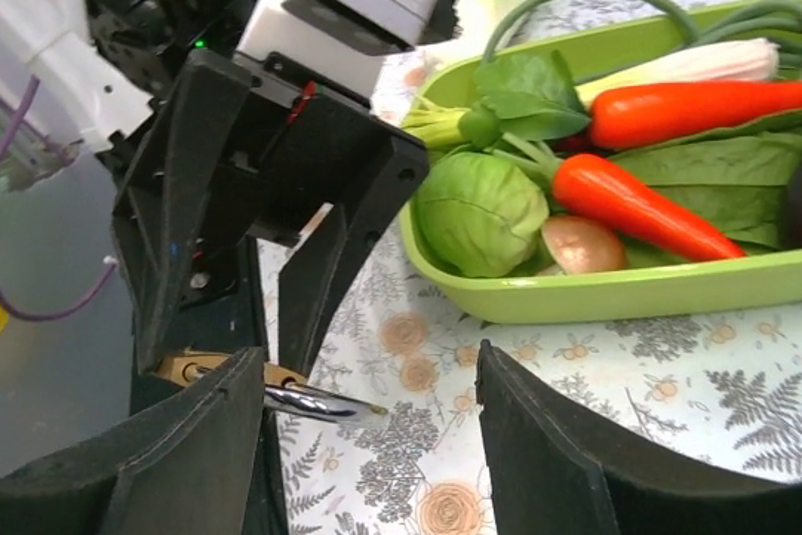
Q: If the gripper moves 6 cm in the direction it points, is it still short of the green basket at (787, 276), or not? Yes or no?
A: yes
Q: left/right distance from the fingertips to the green basket at (787, 276)
In centimeters, please.
A: right: 24.4 cm
